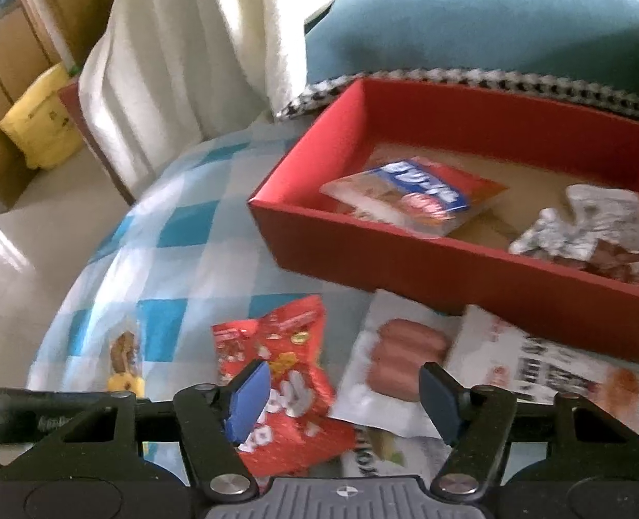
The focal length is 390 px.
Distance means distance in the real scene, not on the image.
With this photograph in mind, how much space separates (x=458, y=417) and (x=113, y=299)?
321mm

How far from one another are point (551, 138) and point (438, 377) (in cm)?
27.3

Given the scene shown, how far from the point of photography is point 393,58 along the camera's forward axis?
30.8cm

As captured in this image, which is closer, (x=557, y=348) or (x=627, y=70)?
(x=557, y=348)

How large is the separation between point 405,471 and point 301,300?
11.7cm

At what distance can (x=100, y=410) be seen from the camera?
0.07m

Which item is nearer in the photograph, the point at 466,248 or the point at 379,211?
the point at 466,248

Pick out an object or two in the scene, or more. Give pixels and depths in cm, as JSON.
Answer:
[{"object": "red candy bag", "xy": [285, 390], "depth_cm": 20.5}, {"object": "red box", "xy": [477, 267], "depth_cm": 18.9}]

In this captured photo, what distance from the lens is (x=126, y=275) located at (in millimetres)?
330

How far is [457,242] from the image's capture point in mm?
188

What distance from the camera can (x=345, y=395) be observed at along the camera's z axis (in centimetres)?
19.7

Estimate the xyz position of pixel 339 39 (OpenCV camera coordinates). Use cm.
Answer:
(1.5, -20.0, 31.1)

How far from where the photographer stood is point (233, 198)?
358 millimetres

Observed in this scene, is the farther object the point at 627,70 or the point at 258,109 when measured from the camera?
the point at 258,109

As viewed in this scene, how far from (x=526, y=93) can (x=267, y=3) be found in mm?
241

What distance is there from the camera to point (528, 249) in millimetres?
235

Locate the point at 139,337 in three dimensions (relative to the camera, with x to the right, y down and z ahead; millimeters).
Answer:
(-146, 60, 283)

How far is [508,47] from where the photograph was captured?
0.27 m
